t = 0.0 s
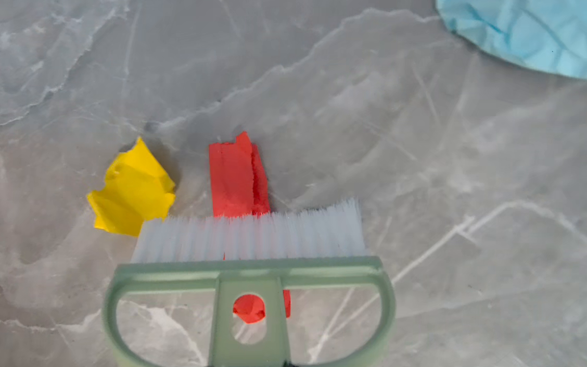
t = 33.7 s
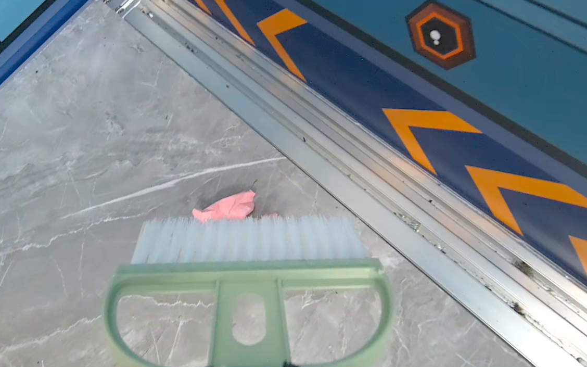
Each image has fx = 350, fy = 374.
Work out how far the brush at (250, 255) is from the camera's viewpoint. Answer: 123 millimetres
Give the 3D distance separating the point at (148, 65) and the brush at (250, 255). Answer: 332 millimetres
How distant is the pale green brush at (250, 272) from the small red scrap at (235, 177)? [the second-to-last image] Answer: 85 millimetres
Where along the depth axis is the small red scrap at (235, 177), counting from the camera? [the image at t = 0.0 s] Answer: 189 millimetres
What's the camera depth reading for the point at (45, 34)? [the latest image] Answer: 434 millimetres
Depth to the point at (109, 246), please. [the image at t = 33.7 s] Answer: 314 millimetres
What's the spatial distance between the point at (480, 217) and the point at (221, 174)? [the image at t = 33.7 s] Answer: 239 millimetres
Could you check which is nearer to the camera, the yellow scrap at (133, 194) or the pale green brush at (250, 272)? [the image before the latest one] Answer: the pale green brush
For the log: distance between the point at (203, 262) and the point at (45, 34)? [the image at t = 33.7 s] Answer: 487 millimetres
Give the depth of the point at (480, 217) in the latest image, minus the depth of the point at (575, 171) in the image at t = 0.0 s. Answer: 185 millimetres
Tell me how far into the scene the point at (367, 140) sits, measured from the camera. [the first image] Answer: 178 millimetres
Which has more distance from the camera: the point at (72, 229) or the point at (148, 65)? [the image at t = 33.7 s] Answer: the point at (148, 65)
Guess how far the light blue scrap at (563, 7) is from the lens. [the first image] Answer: 147 millimetres
